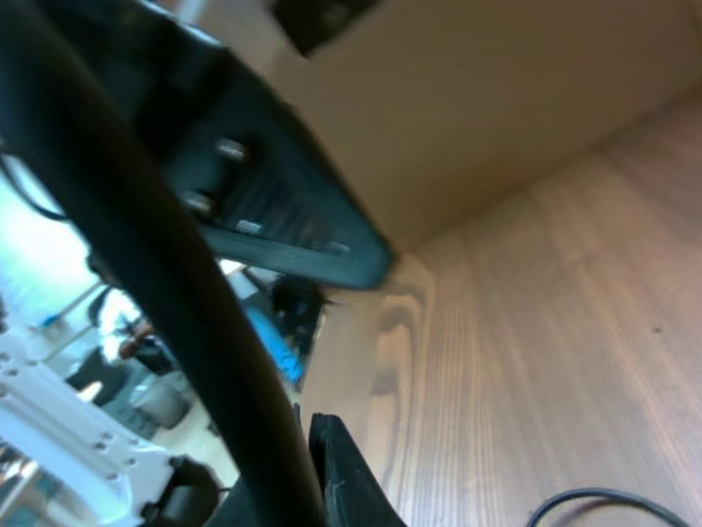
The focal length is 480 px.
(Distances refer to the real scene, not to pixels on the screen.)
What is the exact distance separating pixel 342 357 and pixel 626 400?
16.00 inches

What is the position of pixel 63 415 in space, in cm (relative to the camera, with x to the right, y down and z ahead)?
(-23.4, 12.3, 36.5)

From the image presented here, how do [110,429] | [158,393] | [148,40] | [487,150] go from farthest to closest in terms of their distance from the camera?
[158,393]
[487,150]
[110,429]
[148,40]

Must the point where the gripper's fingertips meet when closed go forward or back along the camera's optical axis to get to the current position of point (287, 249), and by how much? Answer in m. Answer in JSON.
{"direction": "forward", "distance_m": 0.054}

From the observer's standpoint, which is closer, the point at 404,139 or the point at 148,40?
the point at 148,40

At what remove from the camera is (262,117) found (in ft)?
0.479

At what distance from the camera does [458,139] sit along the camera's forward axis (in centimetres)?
75.7

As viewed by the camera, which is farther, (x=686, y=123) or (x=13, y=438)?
(x=686, y=123)

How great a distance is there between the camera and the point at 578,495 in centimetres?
35.7

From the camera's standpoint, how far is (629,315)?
45.2 centimetres

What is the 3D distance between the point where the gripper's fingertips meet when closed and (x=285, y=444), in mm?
40

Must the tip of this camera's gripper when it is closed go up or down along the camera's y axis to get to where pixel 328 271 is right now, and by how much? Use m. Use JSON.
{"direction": "up", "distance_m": 0.032}

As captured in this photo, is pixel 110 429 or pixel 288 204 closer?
pixel 288 204

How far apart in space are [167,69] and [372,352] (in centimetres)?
58.3

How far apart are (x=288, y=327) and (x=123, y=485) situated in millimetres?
2138

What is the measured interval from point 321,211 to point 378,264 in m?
0.024

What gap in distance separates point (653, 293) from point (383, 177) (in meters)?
0.447

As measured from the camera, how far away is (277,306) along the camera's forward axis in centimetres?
255.8

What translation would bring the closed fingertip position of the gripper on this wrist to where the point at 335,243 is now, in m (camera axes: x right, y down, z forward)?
(0.003, -0.041, 0.054)

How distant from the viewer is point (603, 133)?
2.374 feet

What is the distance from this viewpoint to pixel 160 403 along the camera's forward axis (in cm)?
279.0

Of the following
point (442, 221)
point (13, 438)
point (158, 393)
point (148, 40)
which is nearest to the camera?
point (148, 40)

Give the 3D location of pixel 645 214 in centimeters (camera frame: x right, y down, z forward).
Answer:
(32.0, -5.3, 54.2)

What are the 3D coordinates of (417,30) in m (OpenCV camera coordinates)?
(0.095, -0.337, 0.692)

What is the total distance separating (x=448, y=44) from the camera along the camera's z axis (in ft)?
2.289

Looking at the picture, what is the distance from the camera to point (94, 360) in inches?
109.28

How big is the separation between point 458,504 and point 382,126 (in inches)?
21.71
